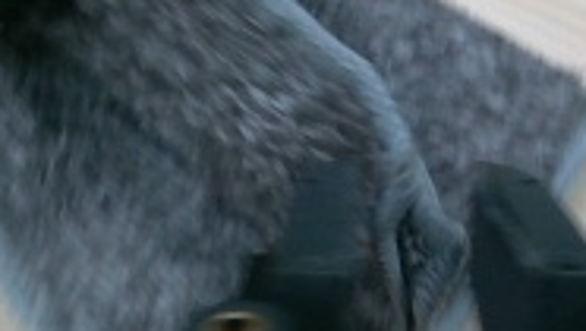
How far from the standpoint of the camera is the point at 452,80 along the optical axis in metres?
0.16

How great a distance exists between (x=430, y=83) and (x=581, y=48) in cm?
8.3

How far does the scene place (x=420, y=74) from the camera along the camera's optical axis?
0.512ft

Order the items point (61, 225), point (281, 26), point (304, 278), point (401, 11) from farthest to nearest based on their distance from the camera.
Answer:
point (401, 11), point (61, 225), point (281, 26), point (304, 278)

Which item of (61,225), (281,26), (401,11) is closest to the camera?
(281,26)

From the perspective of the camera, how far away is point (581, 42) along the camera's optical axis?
0.21m

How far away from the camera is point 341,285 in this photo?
0.07 metres

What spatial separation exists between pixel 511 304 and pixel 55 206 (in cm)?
9.2

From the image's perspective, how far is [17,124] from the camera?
0.488 feet

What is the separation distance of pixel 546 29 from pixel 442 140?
0.312ft

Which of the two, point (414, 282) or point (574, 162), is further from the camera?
point (574, 162)

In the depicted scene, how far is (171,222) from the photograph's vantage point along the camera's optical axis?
0.14 meters

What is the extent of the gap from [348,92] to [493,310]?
0.125 ft

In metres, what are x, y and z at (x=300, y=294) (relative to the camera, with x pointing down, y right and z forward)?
(0.013, 0.001, 0.070)

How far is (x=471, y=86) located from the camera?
0.15 metres

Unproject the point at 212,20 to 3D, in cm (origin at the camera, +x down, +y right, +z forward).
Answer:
(-2.5, -1.4, 12.3)

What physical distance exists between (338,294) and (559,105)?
10.5 centimetres

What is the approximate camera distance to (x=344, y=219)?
80 millimetres

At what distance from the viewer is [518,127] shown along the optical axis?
0.486ft

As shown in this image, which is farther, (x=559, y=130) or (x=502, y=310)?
(x=559, y=130)

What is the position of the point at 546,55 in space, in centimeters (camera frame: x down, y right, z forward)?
(-3.4, 7.9, 20.8)
